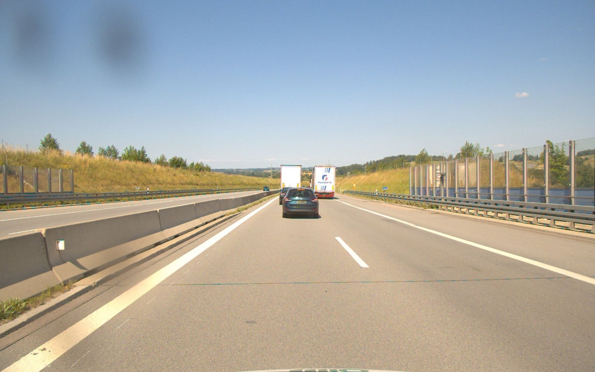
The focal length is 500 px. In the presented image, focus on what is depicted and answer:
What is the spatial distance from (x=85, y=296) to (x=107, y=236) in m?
2.64

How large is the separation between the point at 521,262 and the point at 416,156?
69.4m

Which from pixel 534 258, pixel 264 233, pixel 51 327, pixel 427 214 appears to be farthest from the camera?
pixel 427 214

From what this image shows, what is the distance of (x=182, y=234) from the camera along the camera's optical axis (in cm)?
1461

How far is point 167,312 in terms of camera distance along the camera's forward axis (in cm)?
599

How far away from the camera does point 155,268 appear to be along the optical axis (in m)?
8.99

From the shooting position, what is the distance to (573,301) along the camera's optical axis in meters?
6.87

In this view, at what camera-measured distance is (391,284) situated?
314 inches

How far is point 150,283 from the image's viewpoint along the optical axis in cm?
771

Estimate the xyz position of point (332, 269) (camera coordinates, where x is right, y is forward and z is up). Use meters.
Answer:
(0.55, 9.25, -1.53)

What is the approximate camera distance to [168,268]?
9181mm

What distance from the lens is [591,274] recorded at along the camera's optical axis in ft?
29.5

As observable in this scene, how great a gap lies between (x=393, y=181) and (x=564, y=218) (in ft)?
168

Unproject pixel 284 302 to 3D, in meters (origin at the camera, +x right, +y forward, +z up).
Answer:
(-0.23, 6.61, -1.51)

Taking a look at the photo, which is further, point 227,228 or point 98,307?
point 227,228

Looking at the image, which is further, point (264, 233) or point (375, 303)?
point (264, 233)

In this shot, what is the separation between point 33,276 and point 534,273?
818 cm

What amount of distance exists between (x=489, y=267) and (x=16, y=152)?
47880 millimetres

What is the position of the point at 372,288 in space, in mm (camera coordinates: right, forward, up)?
(1068, 7642, -1534)

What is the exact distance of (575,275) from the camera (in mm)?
8886

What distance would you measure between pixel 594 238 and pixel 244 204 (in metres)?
22.9

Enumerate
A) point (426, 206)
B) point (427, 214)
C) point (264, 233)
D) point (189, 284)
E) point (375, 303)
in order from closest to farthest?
1. point (375, 303)
2. point (189, 284)
3. point (264, 233)
4. point (427, 214)
5. point (426, 206)

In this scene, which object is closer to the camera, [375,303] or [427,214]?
[375,303]
